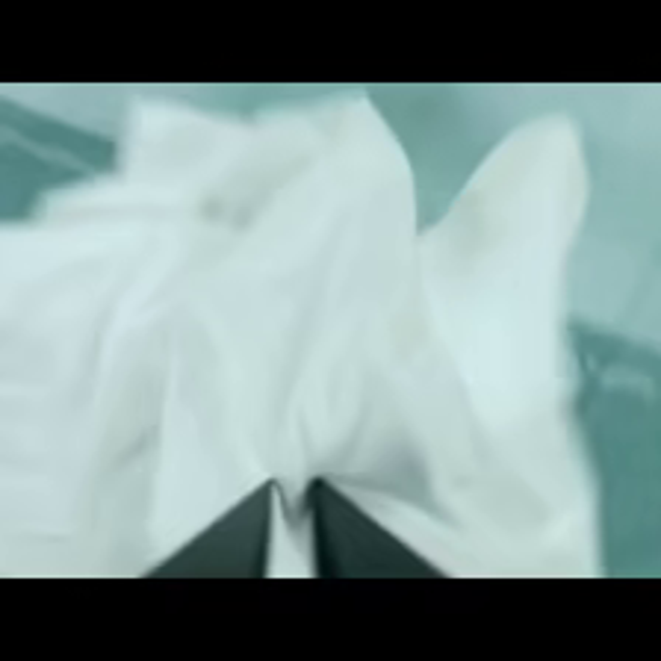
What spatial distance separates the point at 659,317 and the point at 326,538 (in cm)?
22.6

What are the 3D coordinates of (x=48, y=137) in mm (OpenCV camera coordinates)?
(-130, -126, 370)

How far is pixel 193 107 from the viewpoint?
354 millimetres

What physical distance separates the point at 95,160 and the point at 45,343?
0.369 feet

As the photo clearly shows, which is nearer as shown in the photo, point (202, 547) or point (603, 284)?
point (202, 547)

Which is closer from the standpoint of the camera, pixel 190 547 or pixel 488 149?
pixel 190 547

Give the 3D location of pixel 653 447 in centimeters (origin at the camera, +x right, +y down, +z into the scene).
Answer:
(16.8, 3.7, 31.1)

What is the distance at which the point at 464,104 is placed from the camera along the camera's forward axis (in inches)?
12.76

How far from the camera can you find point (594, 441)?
1.041 feet

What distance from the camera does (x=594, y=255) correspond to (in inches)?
12.45

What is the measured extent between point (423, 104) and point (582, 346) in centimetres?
13.9

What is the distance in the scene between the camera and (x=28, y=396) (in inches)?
12.38

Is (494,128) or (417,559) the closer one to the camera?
(417,559)

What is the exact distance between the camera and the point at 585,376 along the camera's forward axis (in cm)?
31.8

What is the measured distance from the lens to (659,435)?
311mm

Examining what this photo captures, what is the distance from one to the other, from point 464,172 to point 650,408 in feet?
0.458

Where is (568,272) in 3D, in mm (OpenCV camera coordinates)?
(132, -44, 317)

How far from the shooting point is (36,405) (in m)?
0.313

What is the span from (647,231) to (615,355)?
0.059 m

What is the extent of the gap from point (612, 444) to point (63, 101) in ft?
1.087

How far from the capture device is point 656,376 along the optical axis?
31.0cm
